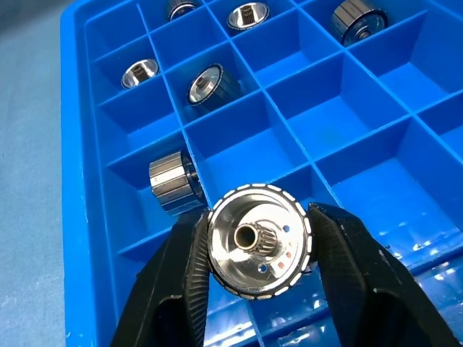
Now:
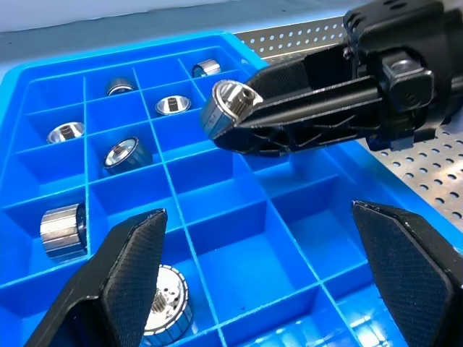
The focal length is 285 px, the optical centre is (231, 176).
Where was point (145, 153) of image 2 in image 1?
[231, 81]
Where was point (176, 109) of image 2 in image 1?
[252, 20]
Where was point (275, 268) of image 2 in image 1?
[422, 197]
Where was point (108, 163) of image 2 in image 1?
[193, 99]
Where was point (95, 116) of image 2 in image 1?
[164, 47]
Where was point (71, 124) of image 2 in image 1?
[142, 63]
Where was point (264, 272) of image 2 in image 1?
[408, 203]
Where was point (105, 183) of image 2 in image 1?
[202, 123]
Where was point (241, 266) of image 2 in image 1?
[376, 198]
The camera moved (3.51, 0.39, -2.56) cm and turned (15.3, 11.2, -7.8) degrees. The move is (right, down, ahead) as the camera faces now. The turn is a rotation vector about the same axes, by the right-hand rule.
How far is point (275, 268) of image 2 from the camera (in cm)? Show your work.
Match in image 1: (422, 197)
Lens distortion: small
Corrected for the turn = (422, 197) rotated by (-15.3, -11.2, 7.8) degrees = (350, 292)
Shift in x = 350 − 275 = 75 px
Pixels from centre = 350 − 231 = 119 px
Depth = (focal length × move right − pixels from centre × move ahead) / shift = (285 × 3.51 − 119 × (-2.56)) / 75 = (1000.35 − (-304.64)) / 75 = 1304.99 / 75 = 17.4 cm
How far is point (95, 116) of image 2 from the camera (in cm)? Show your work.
Match in image 1: (164, 47)
Lens distortion: small
Corrected for the turn = (164, 47) rotated by (-15.3, -11.2, 7.8) degrees = (123, 115)
Shift in x = 123 − 95 = 28 px
Pixels from centre = 123 − 231 = -108 px
Depth = (focal length × move right − pixels from centre × move ahead) / shift = (285 × 3.51 − (-108) × (-2.56)) / 28 = (1000.35 − 276.48) / 28 = 723.87 / 28 = 25.9 cm
